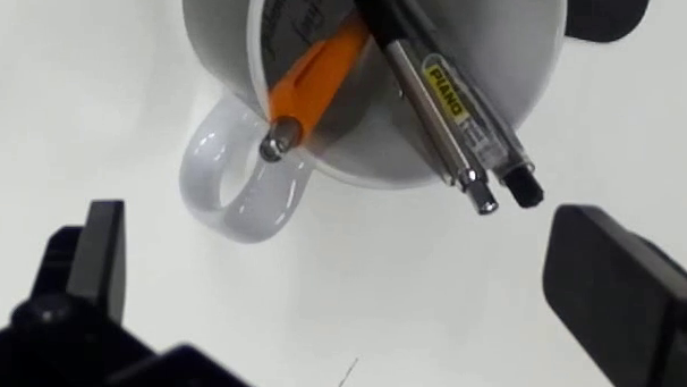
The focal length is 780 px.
Q1. Camera-to-silver-black pen at 415,76 range? No need to be exact.
A1. Roughly 0.23 meters

Q2. What is the distance between the camera and point 410,278? No need to be exact.
A2. Roughly 0.35 meters

Q3. Is an orange pen in the frame?
A3. Yep

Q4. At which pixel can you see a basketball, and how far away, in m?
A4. No basketball in view

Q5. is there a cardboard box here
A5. Nope

Q6. Determine whether point 144,335 is located at a distance greater than 0.4 meters from the camera.
A6. Nope

